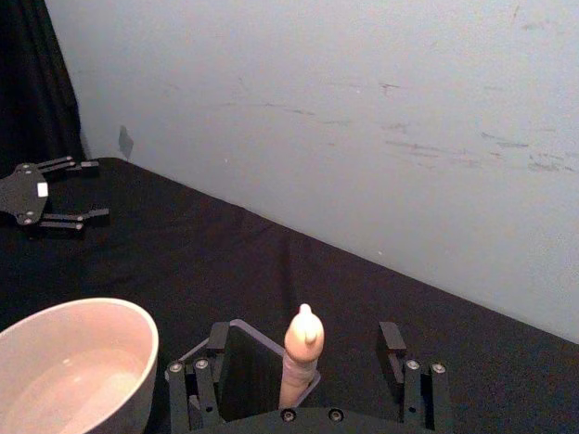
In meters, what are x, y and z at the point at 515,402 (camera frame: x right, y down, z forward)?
(0.190, 0.156, 0.304)

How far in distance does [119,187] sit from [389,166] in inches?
20.23

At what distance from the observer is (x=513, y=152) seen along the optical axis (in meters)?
0.332

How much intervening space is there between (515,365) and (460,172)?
0.189m

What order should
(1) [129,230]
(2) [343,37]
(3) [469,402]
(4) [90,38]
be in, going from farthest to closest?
(4) [90,38] → (1) [129,230] → (2) [343,37] → (3) [469,402]

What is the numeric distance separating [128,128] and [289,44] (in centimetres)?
47.1

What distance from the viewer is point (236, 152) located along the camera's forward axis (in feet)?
1.896

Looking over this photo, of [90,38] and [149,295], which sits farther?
[90,38]

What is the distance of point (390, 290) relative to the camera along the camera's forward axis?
42.1 centimetres

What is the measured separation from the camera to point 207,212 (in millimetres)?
595

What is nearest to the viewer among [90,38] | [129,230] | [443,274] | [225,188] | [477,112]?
[477,112]

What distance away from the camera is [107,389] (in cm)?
30.1

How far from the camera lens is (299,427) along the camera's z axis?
9.4cm

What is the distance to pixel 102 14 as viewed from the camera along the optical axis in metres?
0.667

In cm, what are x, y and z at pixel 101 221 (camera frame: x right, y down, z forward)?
(-18.7, 0.4, 36.1)

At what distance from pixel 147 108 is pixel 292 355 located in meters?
0.657

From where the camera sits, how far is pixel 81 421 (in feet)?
0.906

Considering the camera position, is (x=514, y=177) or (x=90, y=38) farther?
(x=90, y=38)

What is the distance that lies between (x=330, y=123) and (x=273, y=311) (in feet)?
0.762

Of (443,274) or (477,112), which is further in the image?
(443,274)

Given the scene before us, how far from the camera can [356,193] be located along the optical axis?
18.11 inches

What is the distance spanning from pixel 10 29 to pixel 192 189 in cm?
54.7

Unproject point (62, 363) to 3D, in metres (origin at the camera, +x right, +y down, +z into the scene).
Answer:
(-0.192, 0.125, 0.305)
